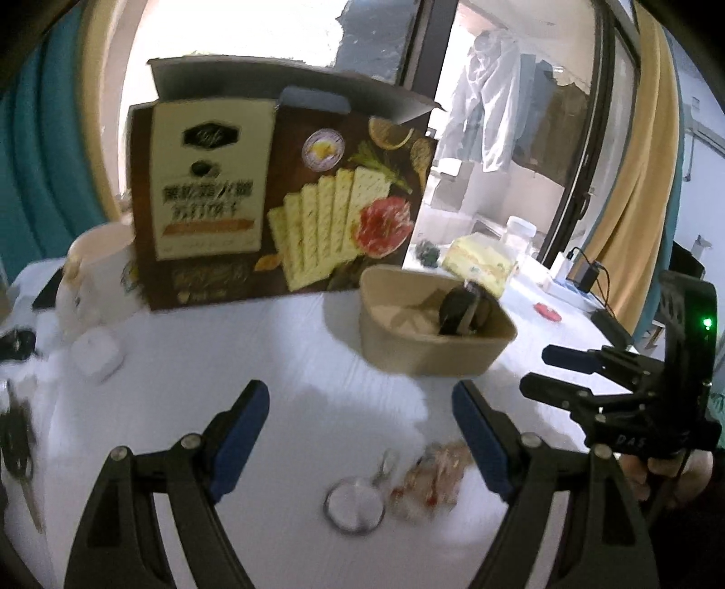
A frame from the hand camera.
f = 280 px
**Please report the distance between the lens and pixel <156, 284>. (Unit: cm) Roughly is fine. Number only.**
23

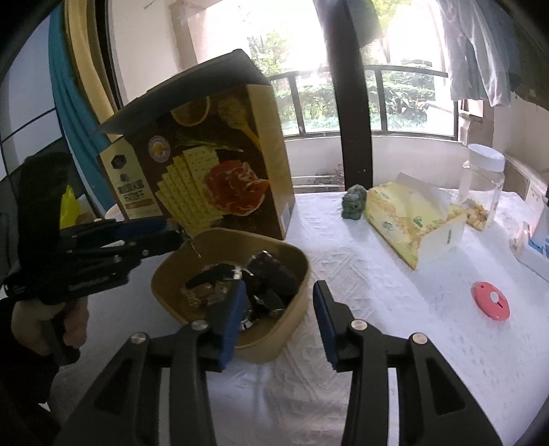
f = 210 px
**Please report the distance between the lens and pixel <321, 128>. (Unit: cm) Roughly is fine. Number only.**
182

